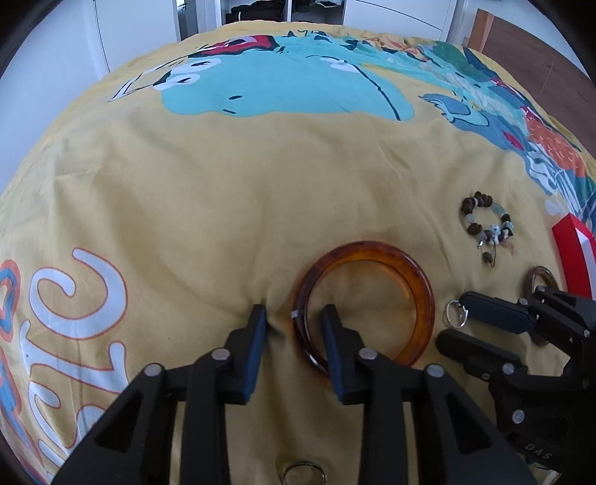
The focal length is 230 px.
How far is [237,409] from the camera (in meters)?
0.08

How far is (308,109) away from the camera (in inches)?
7.13

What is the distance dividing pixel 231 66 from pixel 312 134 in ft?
0.77

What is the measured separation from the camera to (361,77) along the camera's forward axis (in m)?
0.25

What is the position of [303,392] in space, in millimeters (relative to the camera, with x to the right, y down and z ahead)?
(4, 64, 89)

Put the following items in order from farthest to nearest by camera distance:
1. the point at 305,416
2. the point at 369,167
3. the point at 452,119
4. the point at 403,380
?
the point at 452,119
the point at 369,167
the point at 305,416
the point at 403,380

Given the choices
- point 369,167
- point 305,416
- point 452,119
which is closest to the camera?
point 305,416

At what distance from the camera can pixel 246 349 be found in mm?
80

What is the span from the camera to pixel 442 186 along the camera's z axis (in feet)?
0.49

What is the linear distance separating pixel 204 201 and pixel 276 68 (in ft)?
0.83

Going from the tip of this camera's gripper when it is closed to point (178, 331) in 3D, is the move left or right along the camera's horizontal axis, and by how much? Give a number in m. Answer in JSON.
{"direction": "left", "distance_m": 0.055}

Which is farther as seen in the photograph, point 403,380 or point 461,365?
point 461,365

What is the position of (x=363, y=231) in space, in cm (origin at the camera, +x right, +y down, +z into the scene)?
(3.9, -1.1, 12.4)

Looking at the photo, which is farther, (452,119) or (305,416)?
(452,119)

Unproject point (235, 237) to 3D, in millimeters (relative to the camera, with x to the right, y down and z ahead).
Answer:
(-31, -7, 119)

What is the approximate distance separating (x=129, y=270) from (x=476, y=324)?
0.696ft

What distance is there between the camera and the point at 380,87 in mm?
236

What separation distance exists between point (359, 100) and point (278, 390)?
0.27 m

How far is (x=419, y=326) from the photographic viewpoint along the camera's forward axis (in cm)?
10.4

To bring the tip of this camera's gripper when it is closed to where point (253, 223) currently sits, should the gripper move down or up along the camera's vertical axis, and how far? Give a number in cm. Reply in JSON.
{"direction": "up", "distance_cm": 5.0}

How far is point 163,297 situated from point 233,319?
0.04 meters

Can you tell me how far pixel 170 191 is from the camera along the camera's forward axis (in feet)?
0.43

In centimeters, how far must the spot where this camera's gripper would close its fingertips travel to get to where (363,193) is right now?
8.3

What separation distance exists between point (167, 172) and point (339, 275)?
13.4cm

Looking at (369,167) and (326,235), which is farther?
(369,167)

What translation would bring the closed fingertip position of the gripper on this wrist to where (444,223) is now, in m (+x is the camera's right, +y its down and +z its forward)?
(0.105, -0.054, 0.004)

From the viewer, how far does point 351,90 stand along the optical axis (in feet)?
0.71
